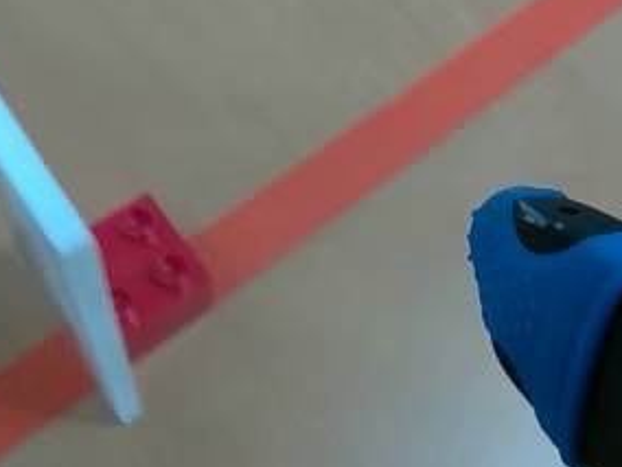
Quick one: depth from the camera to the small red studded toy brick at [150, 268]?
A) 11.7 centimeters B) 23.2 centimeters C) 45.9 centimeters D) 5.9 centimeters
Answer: B
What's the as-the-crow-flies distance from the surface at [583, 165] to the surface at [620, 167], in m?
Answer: 0.011 meters
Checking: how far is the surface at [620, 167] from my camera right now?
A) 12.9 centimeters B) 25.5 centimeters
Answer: B
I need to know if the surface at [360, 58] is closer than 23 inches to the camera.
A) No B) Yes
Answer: B
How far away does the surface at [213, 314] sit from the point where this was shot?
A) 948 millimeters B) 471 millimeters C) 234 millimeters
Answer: C
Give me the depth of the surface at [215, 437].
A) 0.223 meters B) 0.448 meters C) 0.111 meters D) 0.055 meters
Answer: A
